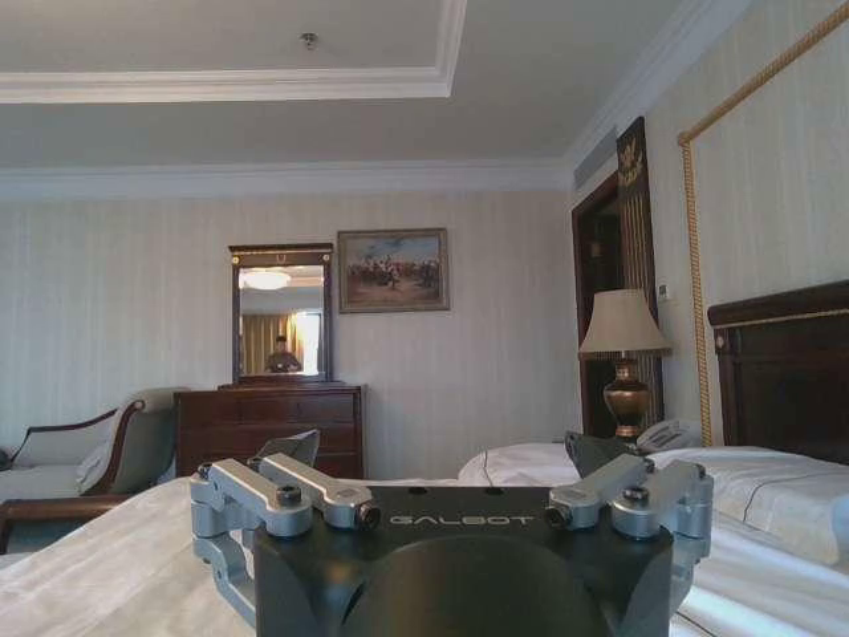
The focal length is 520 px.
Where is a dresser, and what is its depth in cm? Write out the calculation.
Location: (228, 421)
Endpoints: (178, 429), (361, 429)
Size in the image = 361 − 178 = 183 px
Actual size ≈ 112.2 cm
Distance = focal length × actual size ÷ size in the image = 520 × 112.2 ÷ 183 = 318.8 cm
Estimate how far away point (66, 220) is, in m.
3.73
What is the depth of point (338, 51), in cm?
264.7
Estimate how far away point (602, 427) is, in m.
3.56
